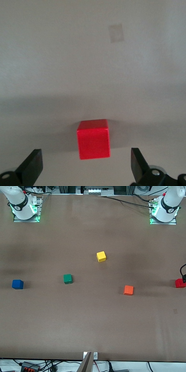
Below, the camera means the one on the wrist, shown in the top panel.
Question: how far from the red block near (93, 139) are the gripper tips right now
Answer: Around 6.6 centimetres, I'd say.

